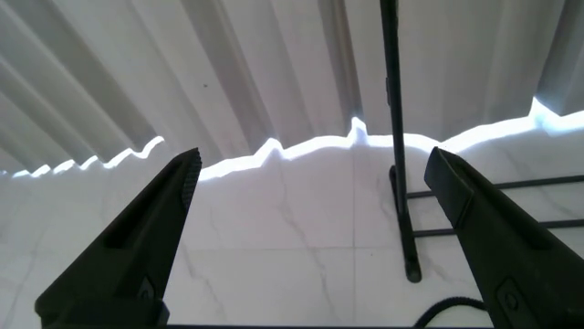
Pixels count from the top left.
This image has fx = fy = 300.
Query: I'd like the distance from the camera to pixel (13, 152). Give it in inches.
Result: approx. 61.0 inches
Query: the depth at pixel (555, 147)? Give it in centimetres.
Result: approx. 90.7 centimetres
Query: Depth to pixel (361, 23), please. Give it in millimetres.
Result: approx. 860 millimetres
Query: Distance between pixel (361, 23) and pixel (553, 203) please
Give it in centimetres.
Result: approx. 73.5 centimetres
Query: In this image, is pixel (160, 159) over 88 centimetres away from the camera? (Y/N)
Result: Y
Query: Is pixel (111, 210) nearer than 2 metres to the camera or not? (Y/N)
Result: Y
